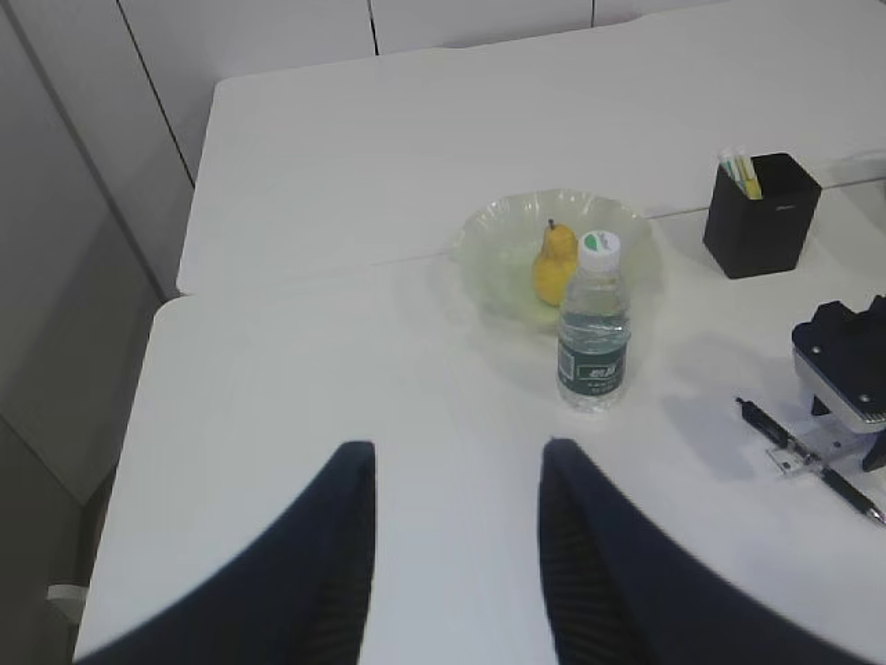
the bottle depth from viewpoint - 0.547 metres.
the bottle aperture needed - 0.055 metres.
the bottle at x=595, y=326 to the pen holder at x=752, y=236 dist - 0.254 metres.
